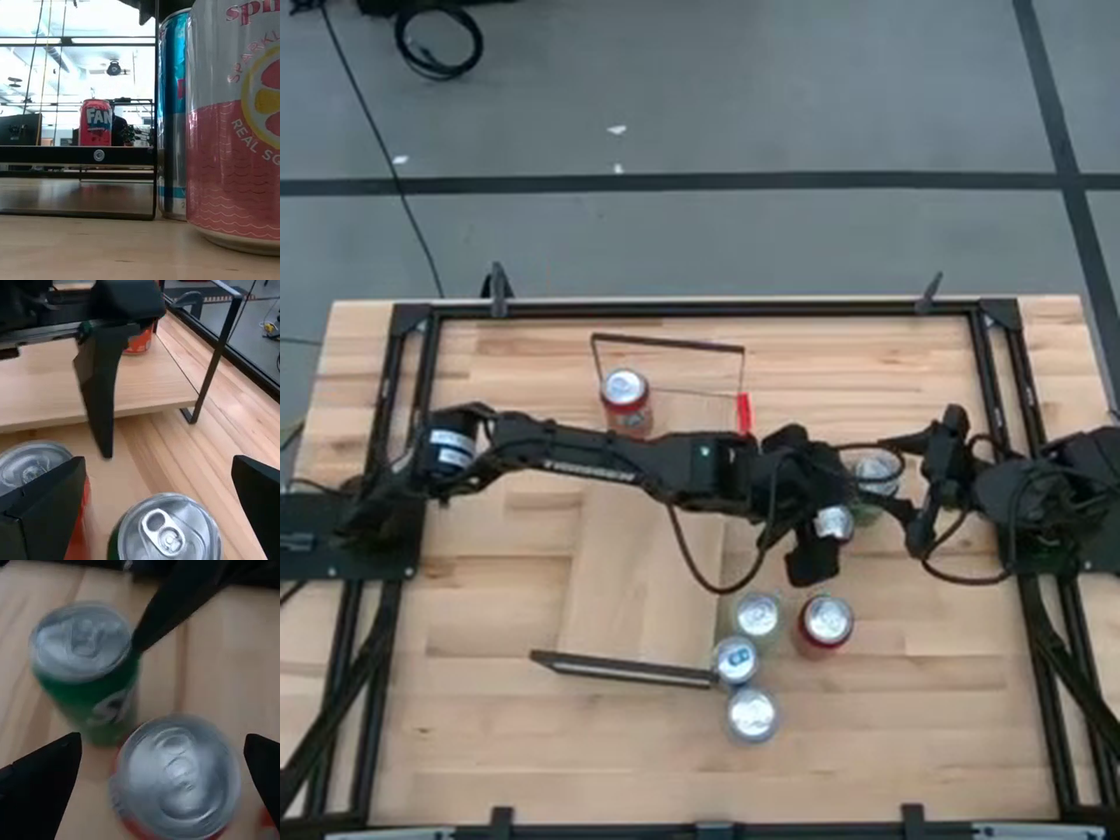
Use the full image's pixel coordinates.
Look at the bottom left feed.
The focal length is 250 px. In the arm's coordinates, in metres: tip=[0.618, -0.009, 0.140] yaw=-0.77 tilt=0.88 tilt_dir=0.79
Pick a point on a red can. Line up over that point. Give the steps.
Red can: pixel (174, 774)
Going straight down, the gripper lands at: (165, 751)
Error right in the image: about 0.003 m
Error up in the image: about -0.011 m
Image right, in the arm's axes = (cos(yaw), sin(yaw)) = (cos(-0.77), sin(-0.77)) = (0.718, -0.696)
Image up, in the arm's axes = (-sin(yaw), cos(yaw)) = (0.696, 0.718)
Move = error right * image right + error up * image up = 0.003 * (0.718, -0.696) + (-0.011) * (0.696, 0.718) = (-0.006, -0.010) m
Goal = tip + move = (0.618, -0.009) + (-0.006, -0.010) = (0.612, -0.019) m
Distance to move = sqrt((-0.006)^2 + (-0.010)^2) = 0.012 m
Lined up to begin with (within 0.02 m)? 0.012 < 0.02, so yes
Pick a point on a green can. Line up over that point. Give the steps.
Green can: pixel (85, 673)
Going straight down, the gripper lands at: (165, 751)
Error right in the image: about -0.040 m
Error up in the image: about 0.040 m
Image right, in the arm's axes = (cos(yaw), sin(yaw)) = (cos(-0.77), sin(-0.77)) = (0.718, -0.696)
Image up, in the arm's axes = (-sin(yaw), cos(yaw)) = (0.696, 0.718)
Move = error right * image right + error up * image up = -0.040 * (0.718, -0.696) + 0.040 * (0.696, 0.718) = (-0.001, 0.057) m
Goal = tip + move = (0.618, -0.009) + (-0.001, 0.057) = (0.617, 0.048) m
Distance to move = sqrt((-0.001)^2 + 0.057^2) = 0.057 m
Lined up to begin with (within 0.02 m)? 0.057 >= 0.02, so no
